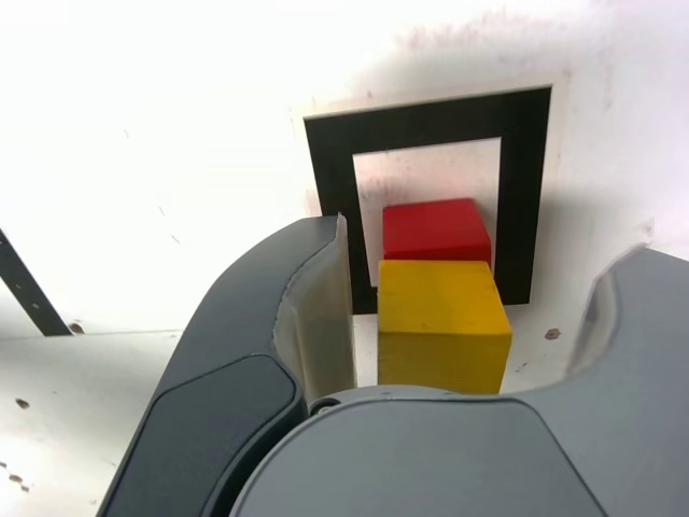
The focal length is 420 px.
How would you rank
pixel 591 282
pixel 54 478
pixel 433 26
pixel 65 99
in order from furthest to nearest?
pixel 54 478 → pixel 591 282 → pixel 65 99 → pixel 433 26

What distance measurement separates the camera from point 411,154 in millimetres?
177

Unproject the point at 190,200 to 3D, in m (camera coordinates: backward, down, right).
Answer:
(-0.198, -0.028, -0.071)

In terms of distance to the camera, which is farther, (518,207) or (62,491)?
(62,491)

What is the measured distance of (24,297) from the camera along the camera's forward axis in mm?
242

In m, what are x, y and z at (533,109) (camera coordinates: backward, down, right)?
(-0.164, -0.059, 0.075)

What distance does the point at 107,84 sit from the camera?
6.79 inches

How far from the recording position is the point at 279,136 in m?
0.178

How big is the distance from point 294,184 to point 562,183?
11.6cm

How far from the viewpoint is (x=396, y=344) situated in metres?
0.128

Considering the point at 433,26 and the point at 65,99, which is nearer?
the point at 433,26

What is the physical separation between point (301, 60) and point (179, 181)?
7.9 cm

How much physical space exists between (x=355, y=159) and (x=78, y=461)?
33.8 cm

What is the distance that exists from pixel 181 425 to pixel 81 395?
0.920 ft

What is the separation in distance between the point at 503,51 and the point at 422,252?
3.14 inches

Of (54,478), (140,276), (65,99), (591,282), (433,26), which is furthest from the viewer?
(54,478)

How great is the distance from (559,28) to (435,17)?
4.4 cm

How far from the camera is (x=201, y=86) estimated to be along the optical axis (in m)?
0.170

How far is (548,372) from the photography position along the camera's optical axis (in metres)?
0.239

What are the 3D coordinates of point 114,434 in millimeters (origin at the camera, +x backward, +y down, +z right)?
(-310, 131, -169)

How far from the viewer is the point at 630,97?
158 millimetres

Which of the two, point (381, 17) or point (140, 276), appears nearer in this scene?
point (381, 17)

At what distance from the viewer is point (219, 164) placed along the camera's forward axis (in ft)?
0.614
